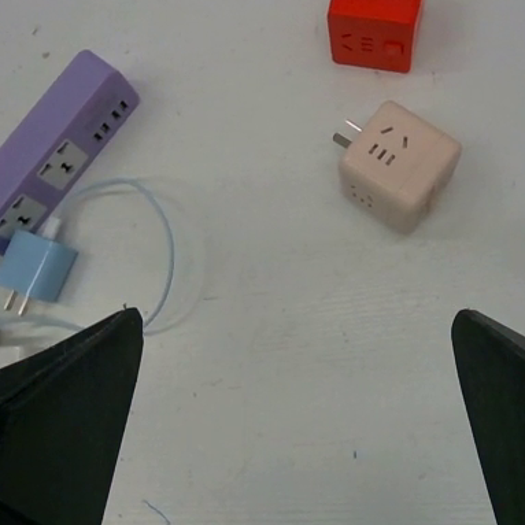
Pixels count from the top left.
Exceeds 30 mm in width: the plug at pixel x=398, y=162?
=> yes
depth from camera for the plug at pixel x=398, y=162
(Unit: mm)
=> roughly 323 mm
